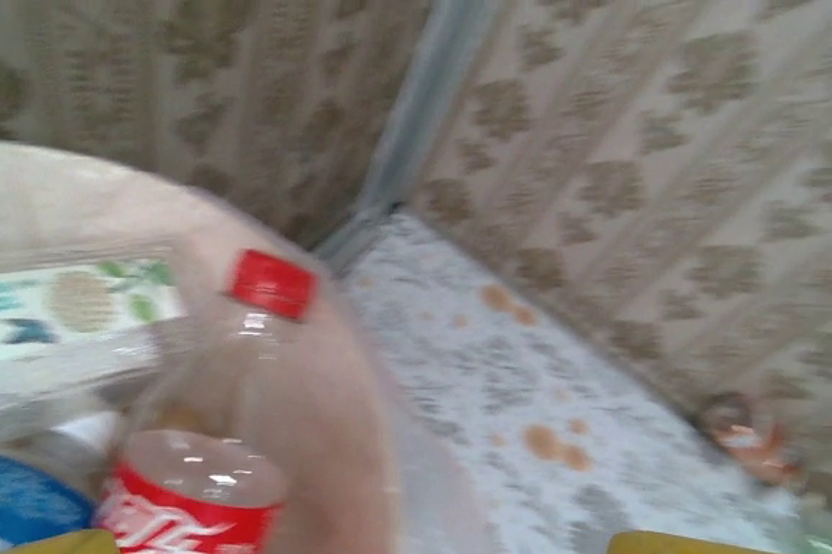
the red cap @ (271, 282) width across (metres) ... 0.018
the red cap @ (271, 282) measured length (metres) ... 0.028
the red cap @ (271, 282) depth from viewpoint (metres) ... 0.190
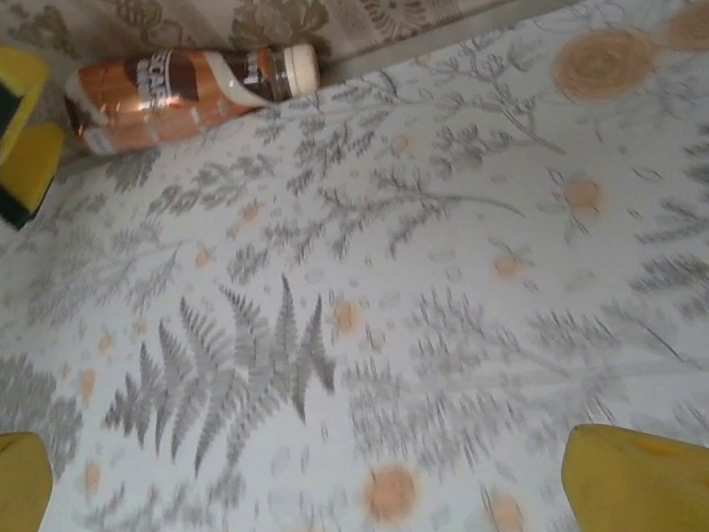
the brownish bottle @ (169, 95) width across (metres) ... 0.052
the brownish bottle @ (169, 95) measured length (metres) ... 0.163
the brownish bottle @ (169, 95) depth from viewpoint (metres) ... 0.325
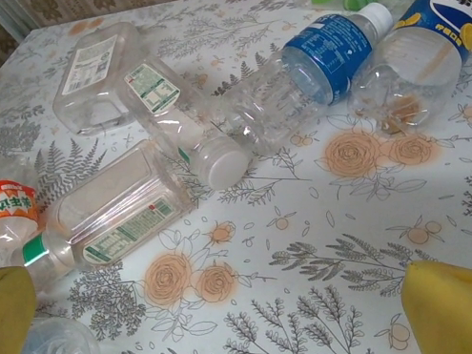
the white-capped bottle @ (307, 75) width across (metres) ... 0.061
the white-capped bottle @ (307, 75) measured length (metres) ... 0.166
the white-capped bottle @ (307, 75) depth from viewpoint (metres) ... 0.285
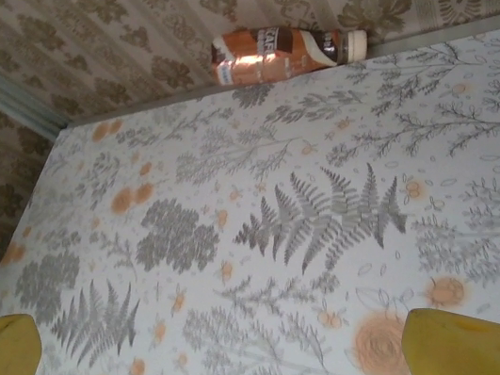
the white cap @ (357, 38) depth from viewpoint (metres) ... 0.372
